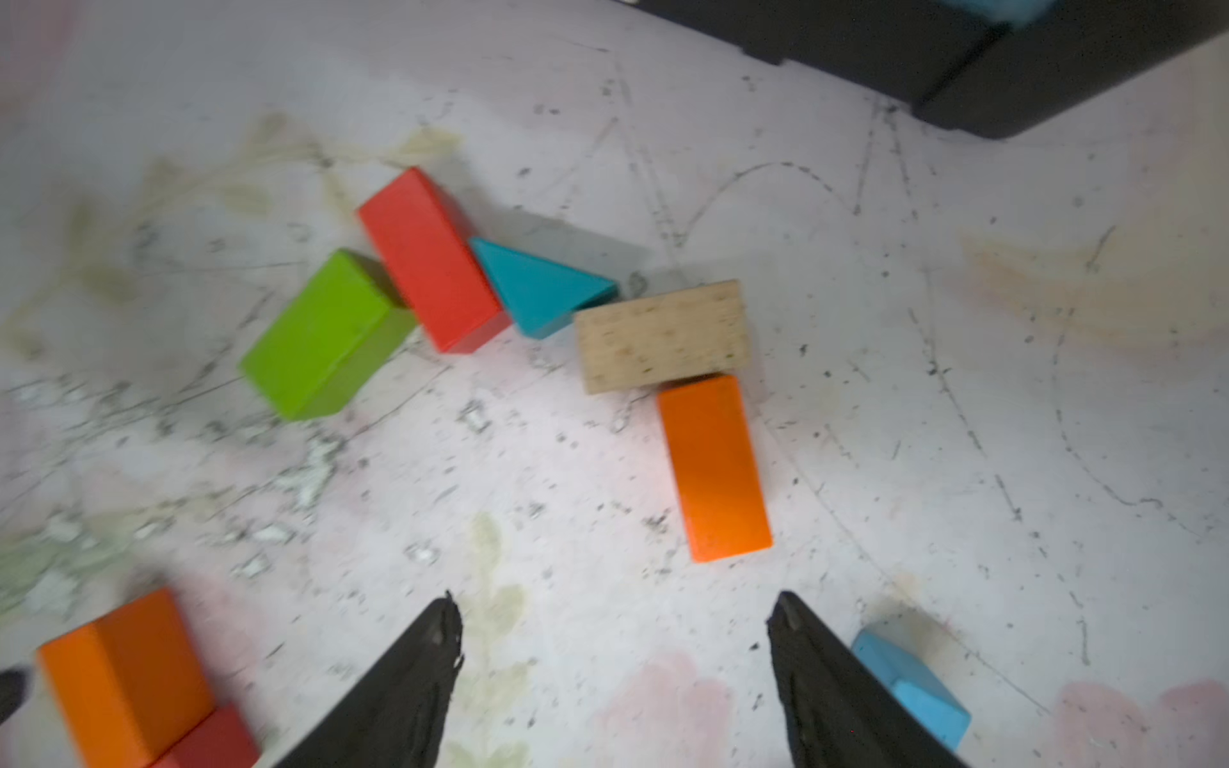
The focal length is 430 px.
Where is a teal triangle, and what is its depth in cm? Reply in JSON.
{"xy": [544, 289], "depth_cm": 15.6}
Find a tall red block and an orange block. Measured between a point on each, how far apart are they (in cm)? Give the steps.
Tall red block: at (420, 230), depth ≈ 15.8 cm
Orange block: at (701, 409), depth ≈ 15.4 cm
Difference across the image ≈ 11.9 cm
Depth difference = 15.8 - 15.4 = 0.4 cm
Straight-line distance = sqrt(difference across the image^2 + depth difference^2) = sqrt(11.9^2 + 0.4^2) = 11.9 cm
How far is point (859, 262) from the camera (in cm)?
17.6
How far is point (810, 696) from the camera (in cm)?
7.8
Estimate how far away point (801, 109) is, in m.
0.175
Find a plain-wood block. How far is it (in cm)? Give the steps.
Position in the image: (667, 337)
Edge pixels: (580, 353), (745, 322)
Size in the image = sqrt((745 - 580)^2 + (353 - 322)^2) = 168 px
True size ≈ 5.9 cm
Distance from the camera = focal length * true size / size in the image = 430 * 5.9 / 168 = 15.1 cm
